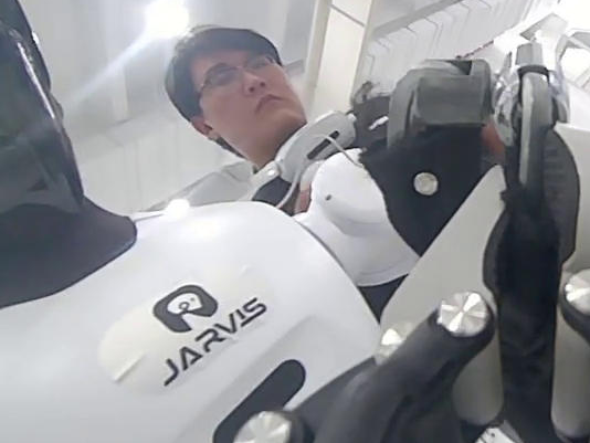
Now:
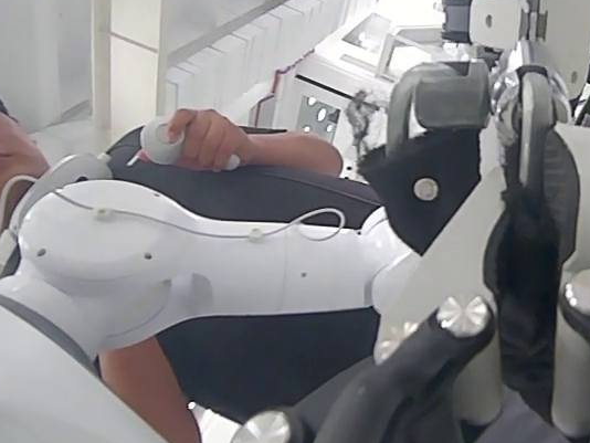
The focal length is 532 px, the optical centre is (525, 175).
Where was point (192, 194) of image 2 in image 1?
hidden
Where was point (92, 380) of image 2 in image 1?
[367, 310]
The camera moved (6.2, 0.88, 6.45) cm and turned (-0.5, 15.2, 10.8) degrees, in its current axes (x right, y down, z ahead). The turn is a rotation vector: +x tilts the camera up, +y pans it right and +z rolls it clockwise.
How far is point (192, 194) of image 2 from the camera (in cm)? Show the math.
In image 1: hidden, so can't triangulate
Depth: about 75.5 cm
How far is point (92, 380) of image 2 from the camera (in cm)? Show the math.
In image 1: (367, 310)
Lens distortion: too large to triangulate
Depth: about 32.7 cm
